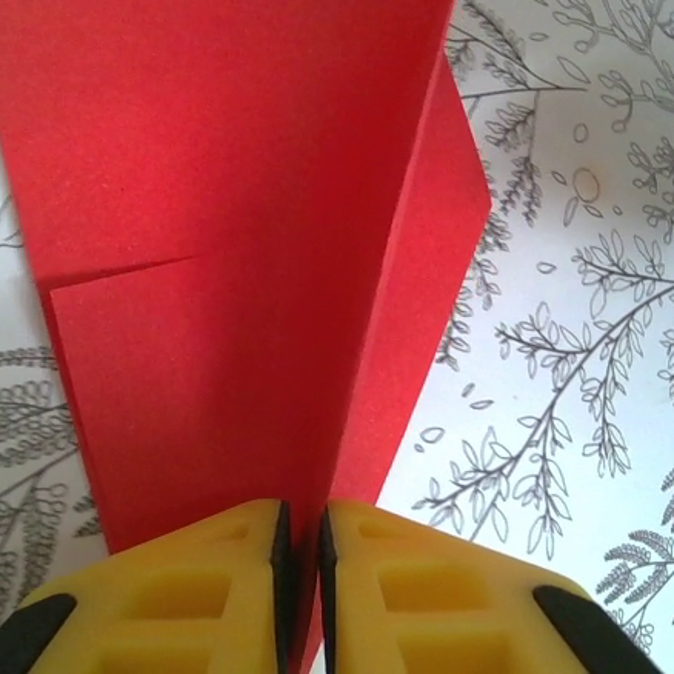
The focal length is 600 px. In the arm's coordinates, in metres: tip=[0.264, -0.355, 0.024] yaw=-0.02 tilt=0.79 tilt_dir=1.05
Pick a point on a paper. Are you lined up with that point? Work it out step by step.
Paper: at (225, 150)
Spot straight below the gripper: (301, 524)
Error right in the image ≈ -0.012 m
Error up in the image ≈ 0.064 m
Image right, in the arm's axes = (cos(yaw), sin(yaw)) = (cos(-0.02), sin(-0.02)) = (1.000, -0.020)
Image up, in the arm's axes = (-sin(yaw), cos(yaw)) = (0.020, 1.000)
Move = error right × image right + error up × image up = -0.012 × (1.000, -0.020) + 0.064 × (0.020, 1.000) = (-0.011, 0.064) m
Target = tip + move = (0.264, -0.355) + (-0.011, 0.064) = (0.253, -0.291) m
Length of the move = √((-0.011)² + 0.064²) = 0.065 m
Lined up (within 0.02 m)? 0.065 ≥ 0.02, so no
